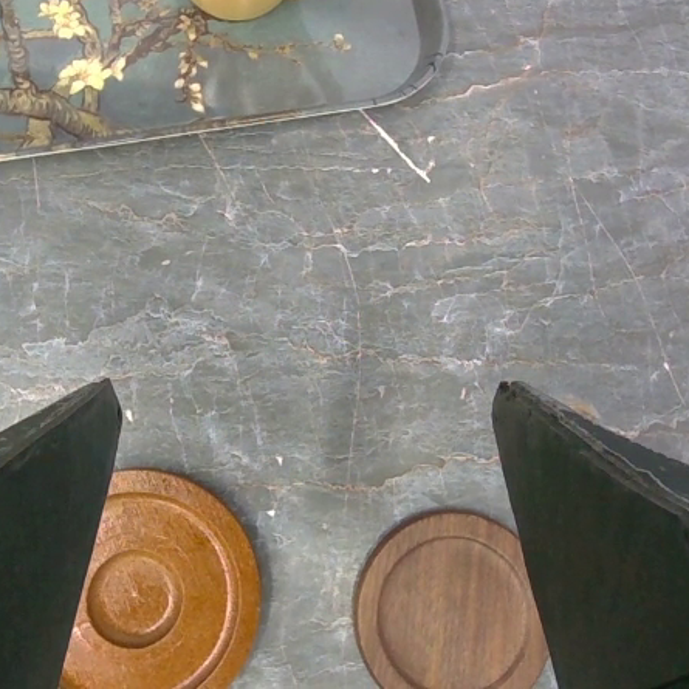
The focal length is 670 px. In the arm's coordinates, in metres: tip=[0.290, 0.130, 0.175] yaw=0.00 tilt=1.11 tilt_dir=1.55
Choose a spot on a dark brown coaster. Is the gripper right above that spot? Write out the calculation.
Dark brown coaster: at (448, 626)
Spot straight below the gripper: (288, 433)
Error right in the picture: about 0.071 m
Error up in the picture: about -0.084 m
Picture right, in the arm's axes = (cos(yaw), sin(yaw)) = (cos(0.00), sin(0.00)) = (1.000, 0.000)
Picture up, in the arm's axes = (-sin(yaw), cos(yaw)) = (0.000, 1.000)
Move = error right * picture right + error up * picture up = 0.071 * (1.000, 0.000) + (-0.084) * (0.000, 1.000) = (0.071, -0.084) m
Goal = tip + move = (0.290, 0.130) + (0.071, -0.084) = (0.361, 0.046) m
Distance to move = sqrt(0.071^2 + (-0.084)^2) = 0.110 m
Lined up (within 0.02 m)? 0.110 >= 0.02, so no
